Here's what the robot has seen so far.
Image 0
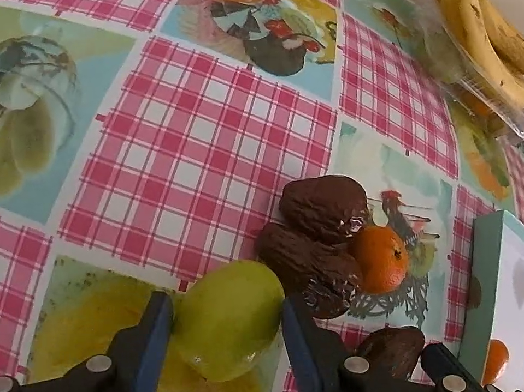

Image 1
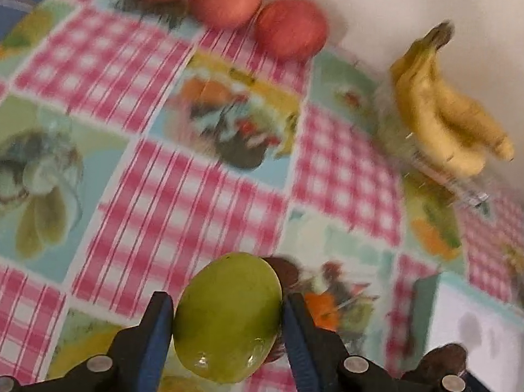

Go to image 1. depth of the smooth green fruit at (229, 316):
4.1 inches
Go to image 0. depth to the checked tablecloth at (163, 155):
6.3 inches
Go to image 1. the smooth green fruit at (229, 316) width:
1.4 inches
